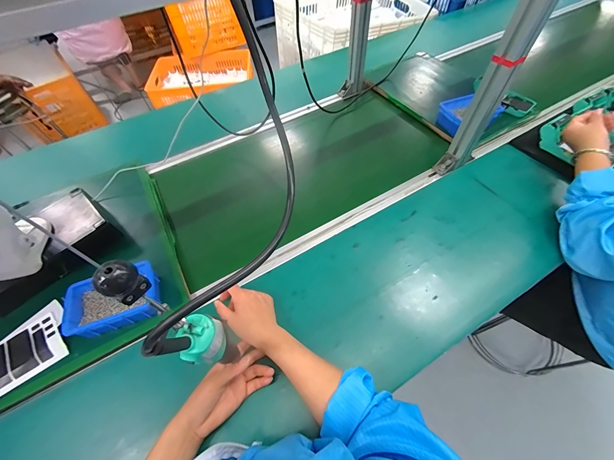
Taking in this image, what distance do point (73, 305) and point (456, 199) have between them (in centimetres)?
82.1

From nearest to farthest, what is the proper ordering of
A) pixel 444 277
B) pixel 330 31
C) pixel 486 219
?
1. pixel 444 277
2. pixel 486 219
3. pixel 330 31

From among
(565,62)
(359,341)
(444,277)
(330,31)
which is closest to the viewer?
(359,341)

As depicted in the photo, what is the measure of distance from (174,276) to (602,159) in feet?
3.057

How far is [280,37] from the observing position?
139.7cm

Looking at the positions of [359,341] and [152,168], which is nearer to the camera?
[359,341]

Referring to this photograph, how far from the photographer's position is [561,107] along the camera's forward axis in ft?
2.737

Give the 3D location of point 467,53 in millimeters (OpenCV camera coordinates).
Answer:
(678, -745, 1119)

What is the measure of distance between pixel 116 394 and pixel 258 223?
0.417m

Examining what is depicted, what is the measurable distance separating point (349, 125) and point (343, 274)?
1.799 feet

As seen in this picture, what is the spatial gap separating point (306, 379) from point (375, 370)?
4.99 inches

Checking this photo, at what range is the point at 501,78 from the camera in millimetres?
520

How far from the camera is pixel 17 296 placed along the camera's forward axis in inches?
20.30

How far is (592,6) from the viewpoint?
143.6cm

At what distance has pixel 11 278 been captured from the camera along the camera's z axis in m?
0.496

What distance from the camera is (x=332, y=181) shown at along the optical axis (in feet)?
2.556

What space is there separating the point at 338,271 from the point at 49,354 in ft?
1.762

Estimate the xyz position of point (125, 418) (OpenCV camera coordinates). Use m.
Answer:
(-0.322, 0.335, 0.472)

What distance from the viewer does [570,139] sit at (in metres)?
0.621

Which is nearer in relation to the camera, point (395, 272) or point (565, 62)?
point (395, 272)

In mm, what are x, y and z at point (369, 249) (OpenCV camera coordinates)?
(138, 42, 582)

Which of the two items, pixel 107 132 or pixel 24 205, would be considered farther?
pixel 107 132

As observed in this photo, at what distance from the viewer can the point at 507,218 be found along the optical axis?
2.008ft
